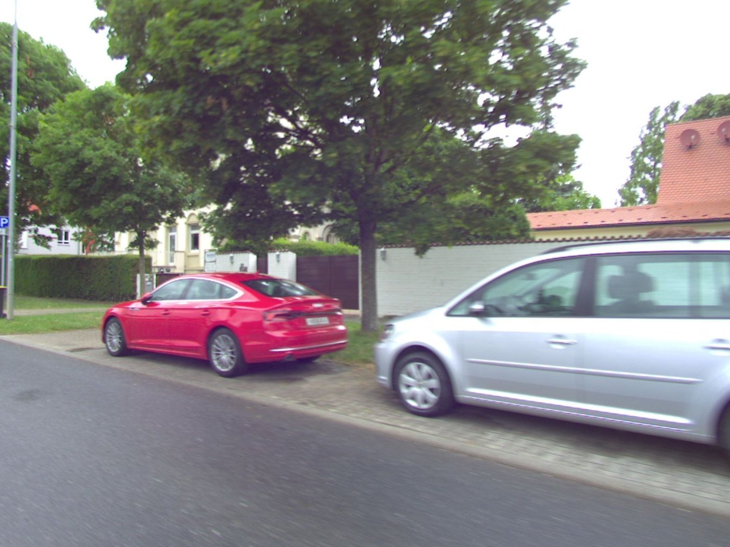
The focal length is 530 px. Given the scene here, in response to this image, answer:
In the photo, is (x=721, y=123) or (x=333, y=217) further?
(x=721, y=123)

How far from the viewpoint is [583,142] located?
7.74 metres

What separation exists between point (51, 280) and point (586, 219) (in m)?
27.9

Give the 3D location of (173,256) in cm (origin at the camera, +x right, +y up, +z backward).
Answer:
(-1207, 103, -3231)

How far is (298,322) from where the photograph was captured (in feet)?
22.1

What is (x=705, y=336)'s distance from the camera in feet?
12.9

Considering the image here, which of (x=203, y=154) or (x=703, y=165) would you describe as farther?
(x=703, y=165)

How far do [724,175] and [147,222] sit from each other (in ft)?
83.2

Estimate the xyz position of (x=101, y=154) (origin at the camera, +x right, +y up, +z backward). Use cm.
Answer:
(-683, 298, -1305)

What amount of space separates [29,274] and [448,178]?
29.0m

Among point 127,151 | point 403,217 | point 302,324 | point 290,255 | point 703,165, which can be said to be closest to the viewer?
point 302,324

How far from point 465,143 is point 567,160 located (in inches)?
108

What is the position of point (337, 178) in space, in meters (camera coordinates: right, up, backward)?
(-0.44, 1.43, -8.19)

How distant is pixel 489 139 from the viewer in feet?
33.8

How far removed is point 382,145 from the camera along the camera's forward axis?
25.2ft

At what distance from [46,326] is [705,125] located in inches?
1186

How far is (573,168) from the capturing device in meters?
8.02

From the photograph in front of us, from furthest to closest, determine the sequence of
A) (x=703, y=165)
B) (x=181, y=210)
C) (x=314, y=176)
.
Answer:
(x=703, y=165) → (x=181, y=210) → (x=314, y=176)

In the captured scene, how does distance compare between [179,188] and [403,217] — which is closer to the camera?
[403,217]

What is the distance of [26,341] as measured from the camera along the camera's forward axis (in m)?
10.3

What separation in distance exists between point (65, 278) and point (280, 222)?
2264 cm

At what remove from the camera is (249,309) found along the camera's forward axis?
6.72m

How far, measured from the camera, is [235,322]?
6.73 m
